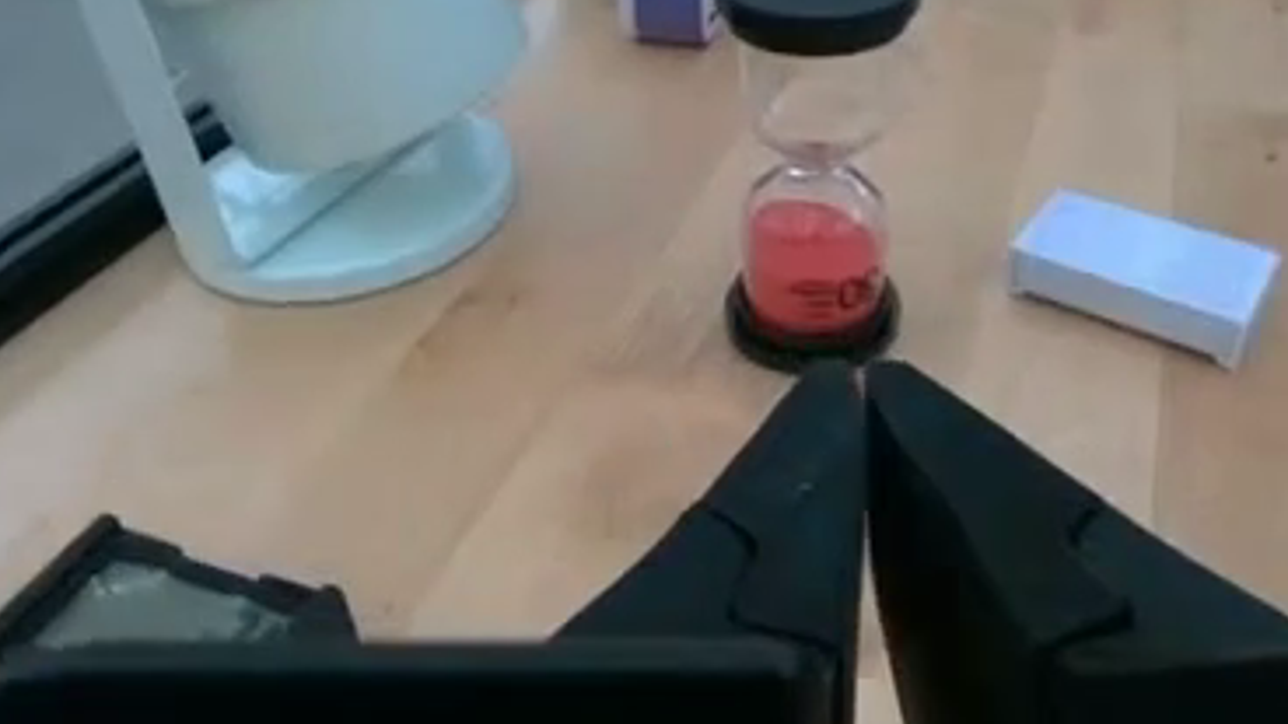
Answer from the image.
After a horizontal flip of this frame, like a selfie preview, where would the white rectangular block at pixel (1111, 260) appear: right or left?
left

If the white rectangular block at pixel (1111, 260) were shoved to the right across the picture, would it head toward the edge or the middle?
the edge

